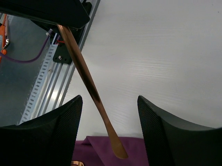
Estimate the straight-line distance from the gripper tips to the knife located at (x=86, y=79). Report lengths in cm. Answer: I'd put it at 3.9 cm.
